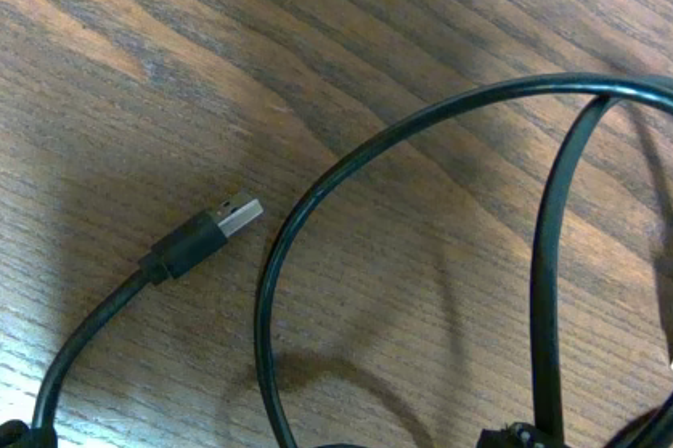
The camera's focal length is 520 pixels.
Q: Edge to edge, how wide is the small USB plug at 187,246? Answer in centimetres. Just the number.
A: 1.1
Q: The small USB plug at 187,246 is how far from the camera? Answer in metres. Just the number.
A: 0.142
